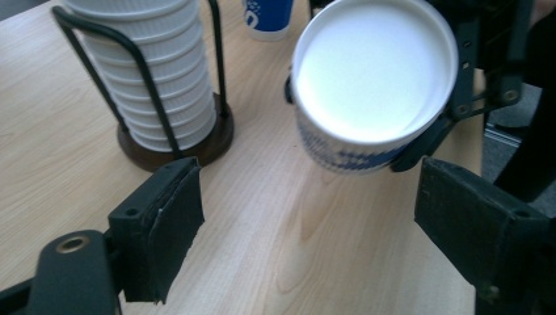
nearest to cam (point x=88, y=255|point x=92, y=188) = point x=88, y=255
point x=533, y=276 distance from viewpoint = 6.1 centimeters
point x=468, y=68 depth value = 14.6 centimeters
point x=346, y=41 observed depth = 11.1 centimeters
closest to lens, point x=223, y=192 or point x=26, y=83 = point x=223, y=192
